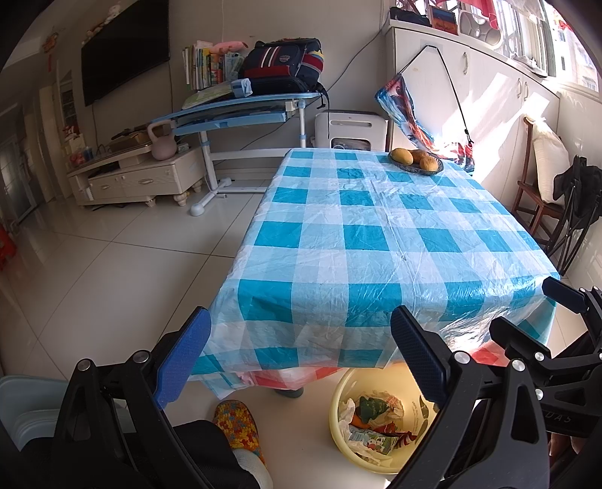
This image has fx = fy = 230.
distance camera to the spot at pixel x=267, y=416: 0.45 m
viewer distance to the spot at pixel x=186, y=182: 1.26 m
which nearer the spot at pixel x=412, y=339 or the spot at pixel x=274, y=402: the spot at pixel x=412, y=339
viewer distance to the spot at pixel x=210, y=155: 1.25 m
